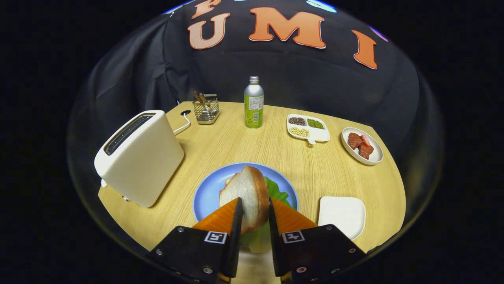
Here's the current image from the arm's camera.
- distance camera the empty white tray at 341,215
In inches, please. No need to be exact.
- 8 inches
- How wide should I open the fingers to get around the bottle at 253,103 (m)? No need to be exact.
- 0.06 meters
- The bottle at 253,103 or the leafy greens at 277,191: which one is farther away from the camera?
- the bottle
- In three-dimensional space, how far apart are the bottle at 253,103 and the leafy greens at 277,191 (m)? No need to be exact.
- 0.30 meters
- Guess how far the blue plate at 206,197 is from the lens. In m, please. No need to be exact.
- 0.23 meters
